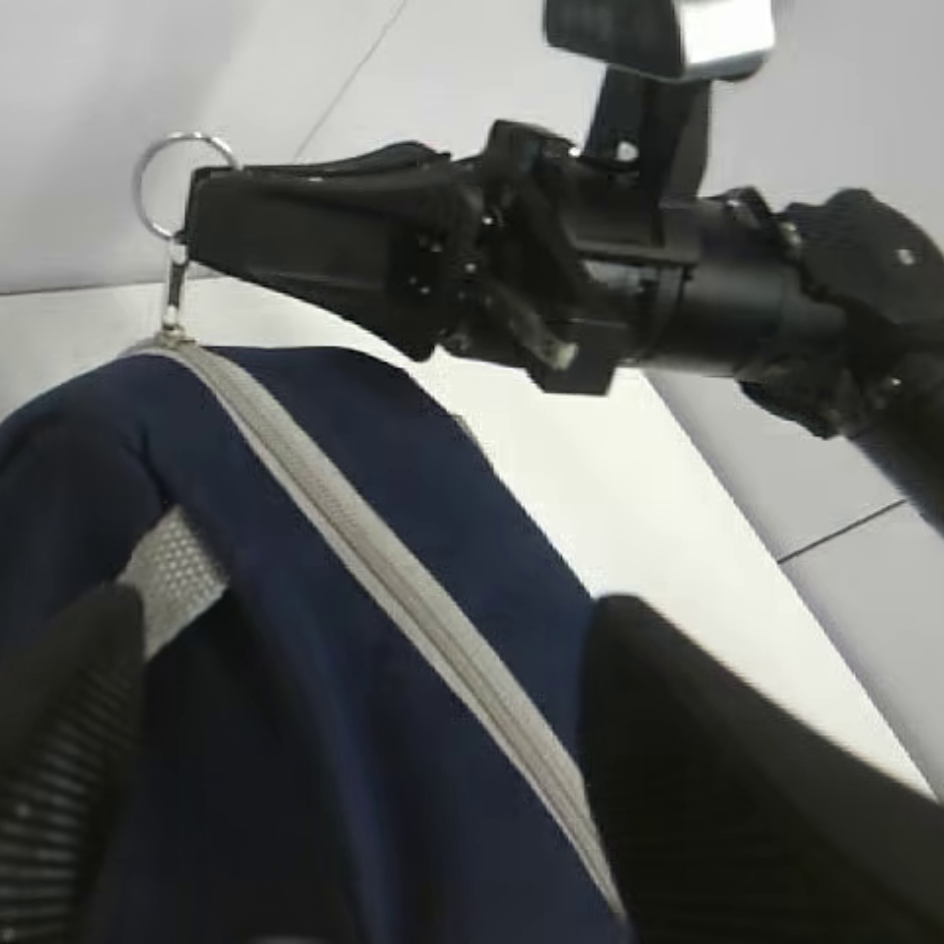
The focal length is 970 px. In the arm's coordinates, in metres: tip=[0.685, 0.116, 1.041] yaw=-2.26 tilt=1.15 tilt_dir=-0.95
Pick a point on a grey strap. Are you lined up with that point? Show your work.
Grey strap: pixel (176, 571)
Going straight down, the gripper lands: below the picture
Error right in the picture ≈ -0.011 m
Error up in the picture ≈ 0.044 m
Picture right, in the arm's axes = (cos(yaw), sin(yaw)) = (cos(-2.26), sin(-2.26)) = (-0.636, -0.772)
Picture up, in the arm's axes = (-sin(yaw), cos(yaw)) = (0.772, -0.636)
Move = error right × picture right + error up × picture up = -0.011 × (-0.636, -0.772) + 0.044 × (0.772, -0.636) = (0.041, -0.019) m
Goal = tip + move = (0.685, 0.116) + (0.041, -0.019) = (0.726, 0.097) m
Distance to move = √(0.041² + (-0.019)²) = 0.045 m
Lined up (within 0.02 m)? 0.045 ≥ 0.02, so no
